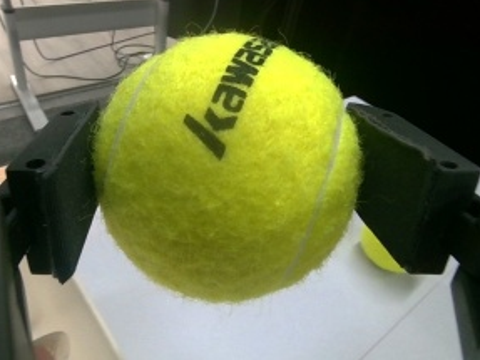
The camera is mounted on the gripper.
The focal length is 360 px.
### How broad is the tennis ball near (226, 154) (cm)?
About 6.7cm across.

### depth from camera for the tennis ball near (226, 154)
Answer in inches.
Approximately 3.1in.

